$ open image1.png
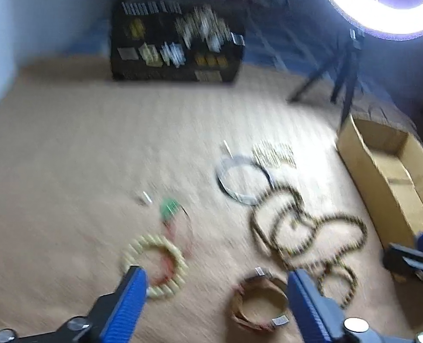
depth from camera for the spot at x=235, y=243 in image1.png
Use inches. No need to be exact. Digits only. 11
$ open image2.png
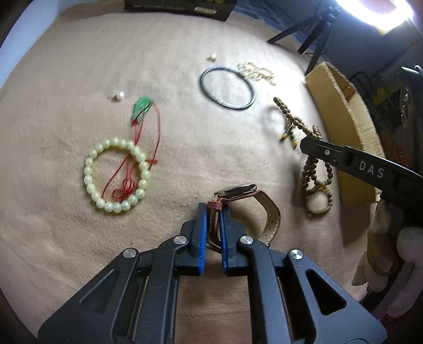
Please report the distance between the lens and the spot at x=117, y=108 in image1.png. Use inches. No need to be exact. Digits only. 16
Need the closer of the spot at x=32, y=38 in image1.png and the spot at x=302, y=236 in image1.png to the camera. spot at x=302, y=236 in image1.png
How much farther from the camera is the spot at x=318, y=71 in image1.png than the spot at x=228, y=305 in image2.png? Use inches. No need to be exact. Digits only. 13
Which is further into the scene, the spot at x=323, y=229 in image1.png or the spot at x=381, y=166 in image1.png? spot at x=381, y=166 in image1.png
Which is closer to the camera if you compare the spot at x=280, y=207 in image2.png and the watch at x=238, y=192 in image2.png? watch at x=238, y=192 in image2.png
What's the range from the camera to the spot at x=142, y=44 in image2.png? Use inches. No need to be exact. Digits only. 7
